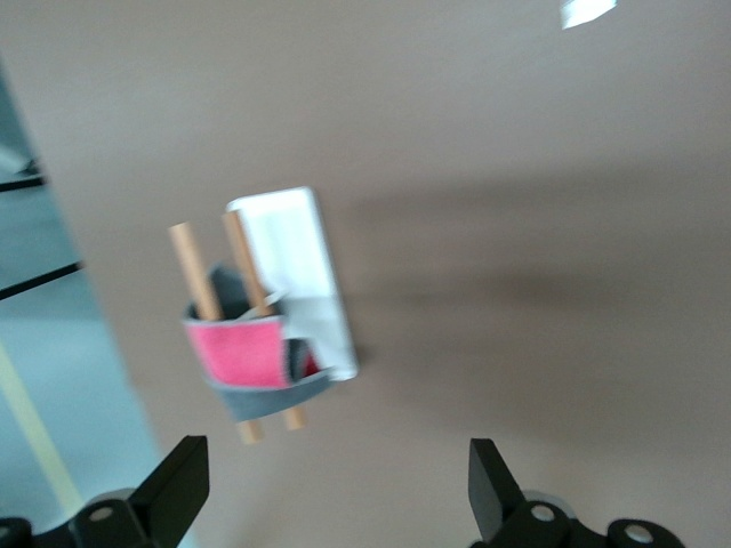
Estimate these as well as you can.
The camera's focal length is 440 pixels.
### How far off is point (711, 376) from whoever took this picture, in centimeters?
Around 40.9 cm.

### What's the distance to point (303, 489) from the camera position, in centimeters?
Around 67.9 cm.

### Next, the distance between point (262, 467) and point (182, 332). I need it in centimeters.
Around 24.8 cm.

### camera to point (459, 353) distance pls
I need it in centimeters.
Around 49.3 cm.

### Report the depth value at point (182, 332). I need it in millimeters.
Around 638 mm.

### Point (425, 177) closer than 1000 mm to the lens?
Yep.

